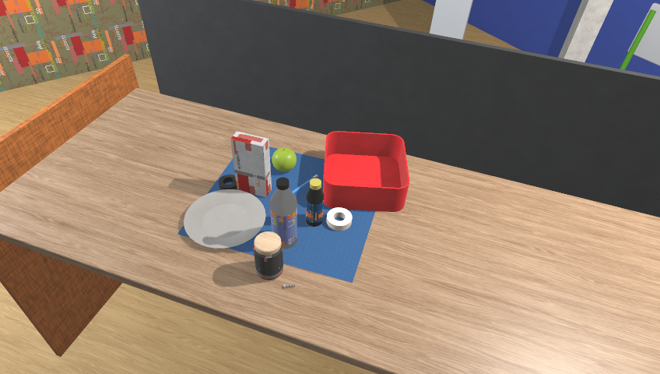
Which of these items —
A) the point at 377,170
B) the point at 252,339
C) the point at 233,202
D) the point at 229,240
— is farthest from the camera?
the point at 252,339

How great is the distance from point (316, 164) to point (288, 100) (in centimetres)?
36.8

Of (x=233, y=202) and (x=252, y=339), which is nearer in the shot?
(x=233, y=202)

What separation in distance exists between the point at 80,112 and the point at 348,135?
87.0 centimetres

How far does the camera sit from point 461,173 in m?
1.416

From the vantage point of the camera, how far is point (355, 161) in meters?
1.428

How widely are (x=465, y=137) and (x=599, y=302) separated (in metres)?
0.646

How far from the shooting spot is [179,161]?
54.90 inches

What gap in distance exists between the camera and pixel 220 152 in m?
1.437

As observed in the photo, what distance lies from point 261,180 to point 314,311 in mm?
405

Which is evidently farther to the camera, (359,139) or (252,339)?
(252,339)

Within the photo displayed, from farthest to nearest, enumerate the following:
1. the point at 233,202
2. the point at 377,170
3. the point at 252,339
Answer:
the point at 252,339, the point at 377,170, the point at 233,202

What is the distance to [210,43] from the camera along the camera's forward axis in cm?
161.9

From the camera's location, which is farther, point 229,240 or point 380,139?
point 380,139

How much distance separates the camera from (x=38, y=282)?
148.2cm

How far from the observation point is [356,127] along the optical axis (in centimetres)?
164.2

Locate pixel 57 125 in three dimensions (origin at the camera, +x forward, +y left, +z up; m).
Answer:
(1.394, 0.837, 0.188)

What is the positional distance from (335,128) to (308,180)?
0.393m

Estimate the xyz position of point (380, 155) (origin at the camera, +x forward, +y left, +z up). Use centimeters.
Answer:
(145.1, -16.1, 10.1)

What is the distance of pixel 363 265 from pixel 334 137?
44.7 cm

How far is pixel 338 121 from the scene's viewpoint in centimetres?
165.3

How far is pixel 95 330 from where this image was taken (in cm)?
175.8

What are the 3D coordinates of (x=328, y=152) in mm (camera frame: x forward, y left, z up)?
(1427, 6, 109)
